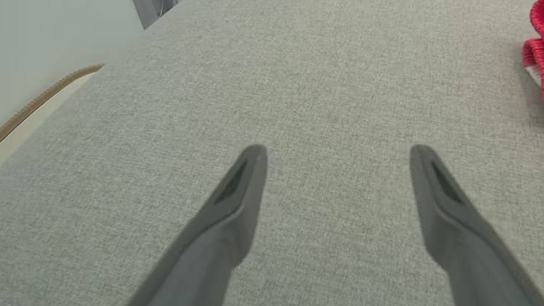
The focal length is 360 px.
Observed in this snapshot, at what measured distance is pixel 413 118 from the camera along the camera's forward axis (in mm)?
221

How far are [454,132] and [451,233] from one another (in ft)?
0.528

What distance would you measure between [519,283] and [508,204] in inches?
5.74

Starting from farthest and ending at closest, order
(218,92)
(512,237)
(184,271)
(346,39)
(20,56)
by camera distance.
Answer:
1. (20,56)
2. (346,39)
3. (218,92)
4. (512,237)
5. (184,271)

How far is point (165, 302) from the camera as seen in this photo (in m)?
0.066

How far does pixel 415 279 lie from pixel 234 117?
0.485ft

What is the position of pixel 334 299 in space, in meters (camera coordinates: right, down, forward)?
(0.030, 0.070, 0.170)

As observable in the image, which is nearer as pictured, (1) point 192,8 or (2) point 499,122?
(2) point 499,122

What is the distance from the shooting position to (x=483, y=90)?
0.753ft

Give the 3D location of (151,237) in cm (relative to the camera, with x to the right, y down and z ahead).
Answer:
(-6.3, 4.4, 20.1)

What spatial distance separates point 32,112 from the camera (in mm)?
599

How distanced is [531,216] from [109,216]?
22.9 cm

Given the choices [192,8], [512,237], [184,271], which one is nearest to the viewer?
[184,271]

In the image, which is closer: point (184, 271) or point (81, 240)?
point (184, 271)

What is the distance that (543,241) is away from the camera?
0.165 metres

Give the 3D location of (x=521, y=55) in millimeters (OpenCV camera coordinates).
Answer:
(194, -76, 249)

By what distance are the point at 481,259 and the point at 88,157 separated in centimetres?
23.7

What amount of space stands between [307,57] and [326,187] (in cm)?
12.0

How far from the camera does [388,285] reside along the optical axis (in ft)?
0.554

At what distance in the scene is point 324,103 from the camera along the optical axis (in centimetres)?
24.0

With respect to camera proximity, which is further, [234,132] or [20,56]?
[20,56]

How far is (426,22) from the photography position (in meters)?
0.294

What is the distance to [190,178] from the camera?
0.218m
